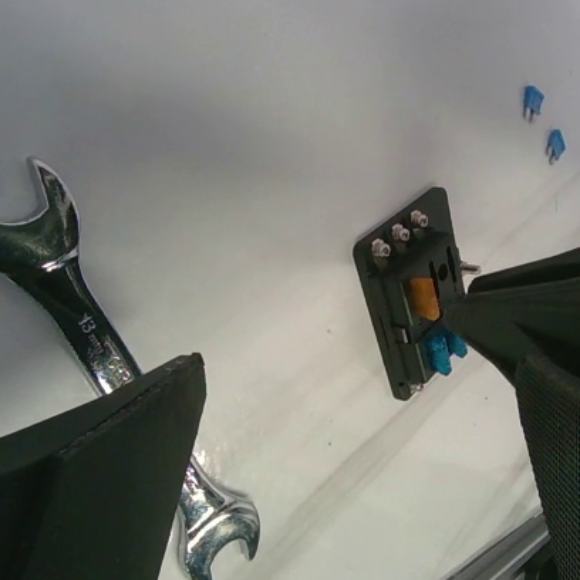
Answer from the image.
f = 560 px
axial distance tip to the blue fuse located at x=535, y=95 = 0.236 m
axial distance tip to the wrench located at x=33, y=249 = 0.017 m
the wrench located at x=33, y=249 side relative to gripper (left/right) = left
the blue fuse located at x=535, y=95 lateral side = right
